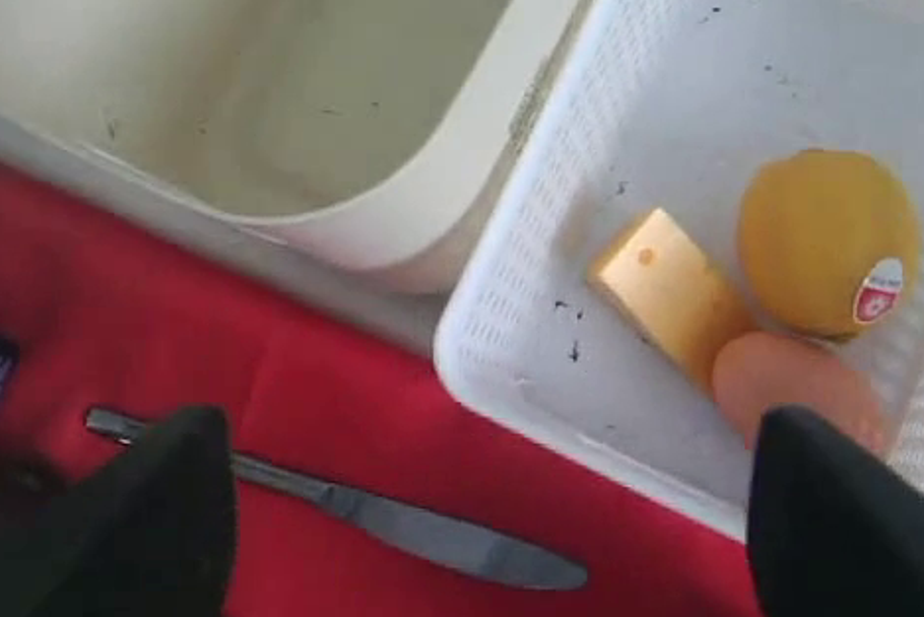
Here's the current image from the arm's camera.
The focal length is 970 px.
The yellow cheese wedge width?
0.034 m.
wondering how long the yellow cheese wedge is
0.055 m.
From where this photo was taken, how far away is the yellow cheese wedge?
0.332 m.
